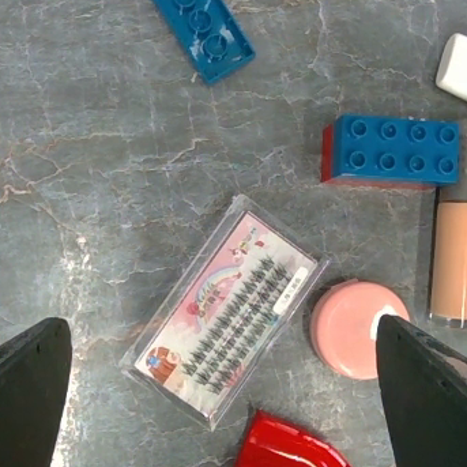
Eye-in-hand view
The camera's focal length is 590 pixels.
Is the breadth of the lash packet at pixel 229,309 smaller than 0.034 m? Nope.
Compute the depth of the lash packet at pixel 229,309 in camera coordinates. 0.333 m.
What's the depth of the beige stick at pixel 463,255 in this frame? 0.323 m.
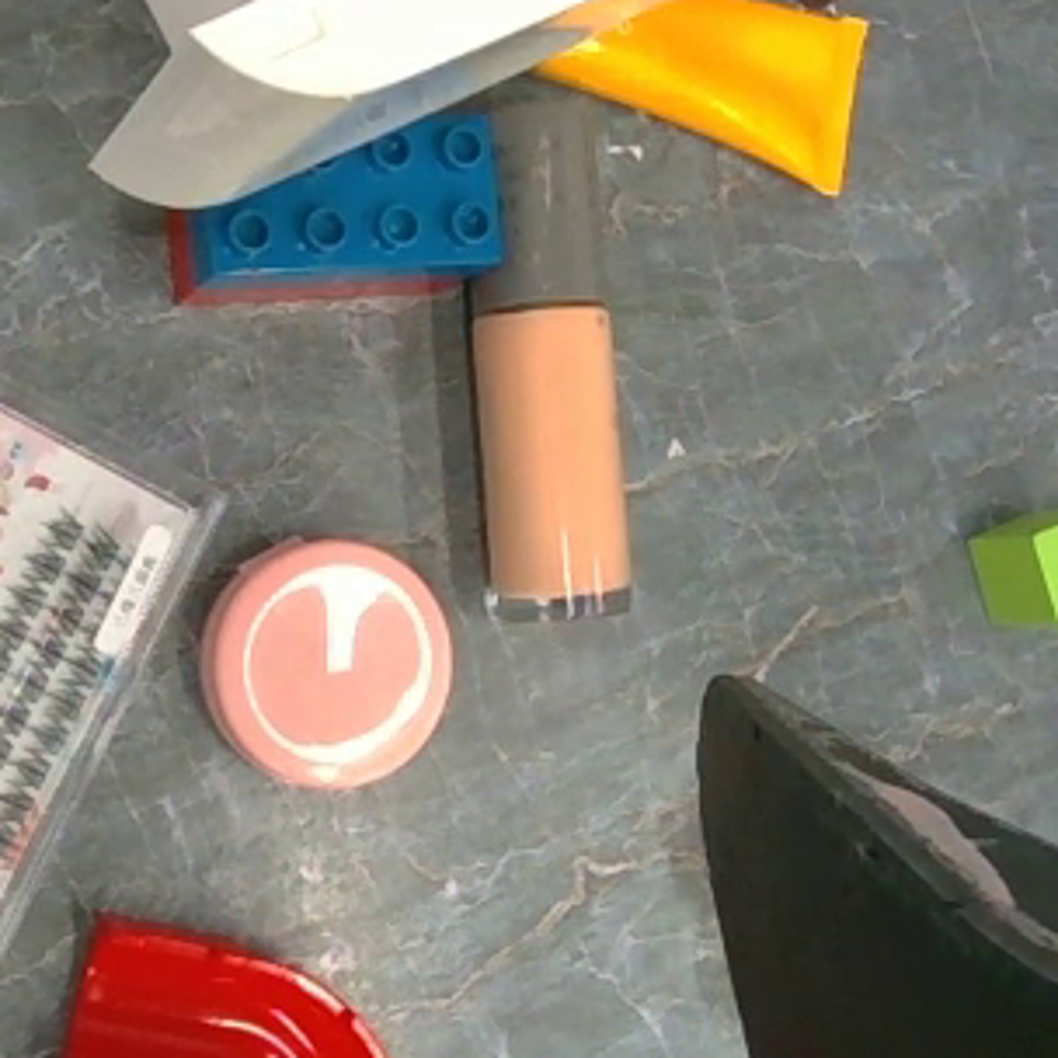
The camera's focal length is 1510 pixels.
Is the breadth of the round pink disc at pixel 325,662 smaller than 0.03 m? Nope.
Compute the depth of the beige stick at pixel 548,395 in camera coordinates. 0.334 m.
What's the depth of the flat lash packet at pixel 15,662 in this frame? 0.324 m.
